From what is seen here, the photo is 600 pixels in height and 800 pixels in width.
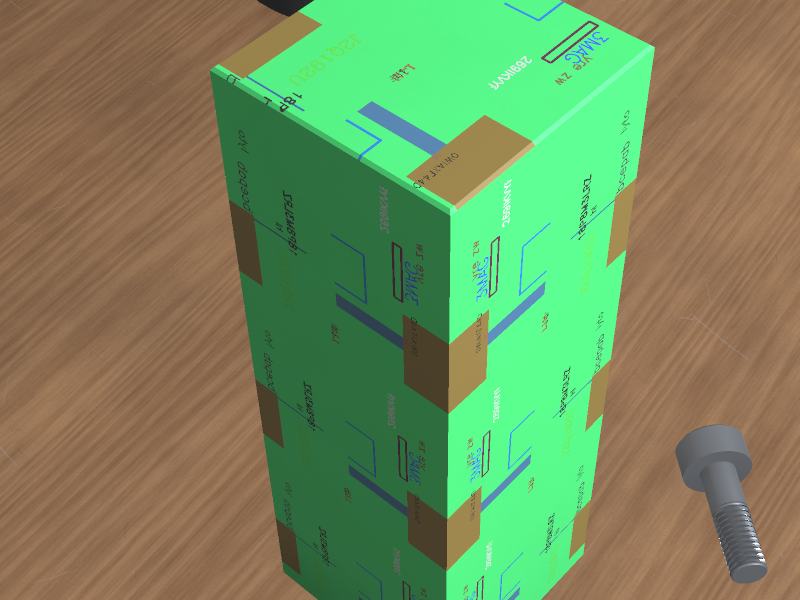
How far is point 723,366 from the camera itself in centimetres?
51.8

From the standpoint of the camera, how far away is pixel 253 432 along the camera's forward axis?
1.647 ft

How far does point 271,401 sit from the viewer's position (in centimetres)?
39.2

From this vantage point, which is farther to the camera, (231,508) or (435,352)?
(231,508)

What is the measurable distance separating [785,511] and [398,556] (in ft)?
0.497

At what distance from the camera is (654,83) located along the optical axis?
0.622 m

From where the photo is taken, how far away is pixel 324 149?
0.298 meters

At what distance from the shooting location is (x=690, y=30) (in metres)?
0.646

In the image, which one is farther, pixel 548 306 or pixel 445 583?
pixel 445 583

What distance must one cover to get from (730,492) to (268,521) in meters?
0.149

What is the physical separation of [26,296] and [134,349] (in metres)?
0.051

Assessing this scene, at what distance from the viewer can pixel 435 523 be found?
36.6 cm

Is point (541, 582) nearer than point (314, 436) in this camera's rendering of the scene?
No

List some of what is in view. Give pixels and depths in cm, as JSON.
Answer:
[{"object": "box", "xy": [432, 282], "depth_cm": 30.0}]

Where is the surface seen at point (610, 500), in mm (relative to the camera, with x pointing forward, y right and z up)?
(481, 70, -66)

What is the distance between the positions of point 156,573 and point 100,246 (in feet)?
0.494

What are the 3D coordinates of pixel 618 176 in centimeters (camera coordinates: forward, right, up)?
(33.4, 5.0, 2.8)

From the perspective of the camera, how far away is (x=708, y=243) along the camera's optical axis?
558 millimetres
